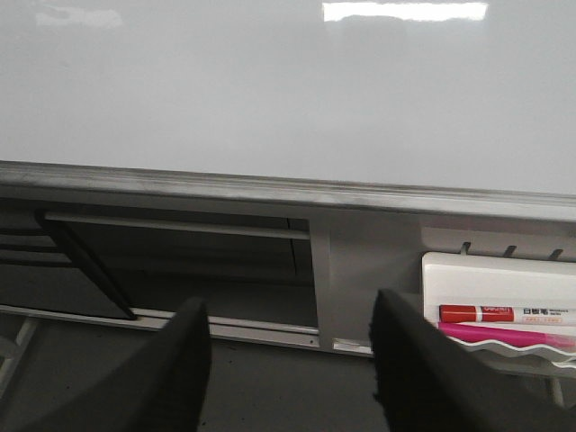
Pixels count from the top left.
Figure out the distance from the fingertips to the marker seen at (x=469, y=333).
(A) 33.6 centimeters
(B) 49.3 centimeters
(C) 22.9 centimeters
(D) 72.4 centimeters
(A)
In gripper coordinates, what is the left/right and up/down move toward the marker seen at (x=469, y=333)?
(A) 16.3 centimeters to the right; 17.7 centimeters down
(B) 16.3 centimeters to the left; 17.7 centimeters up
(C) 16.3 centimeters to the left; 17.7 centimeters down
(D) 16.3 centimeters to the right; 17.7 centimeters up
(A)
